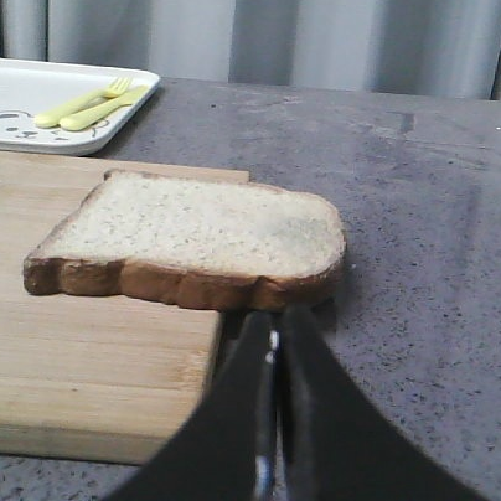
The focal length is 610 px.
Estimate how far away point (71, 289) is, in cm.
26.7
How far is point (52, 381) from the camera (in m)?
0.219
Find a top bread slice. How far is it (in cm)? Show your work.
Pixel: (192, 243)
Endpoints: (53, 229), (342, 257)
Apparent size = sqrt((342 - 53)**2 + (257 - 229)**2) = 290 px
True size ~ 13.6 cm
Distance from the camera = focal length * true size / apparent size = 610 * 13.6 / 290 = 28.6 cm
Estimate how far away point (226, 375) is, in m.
0.088
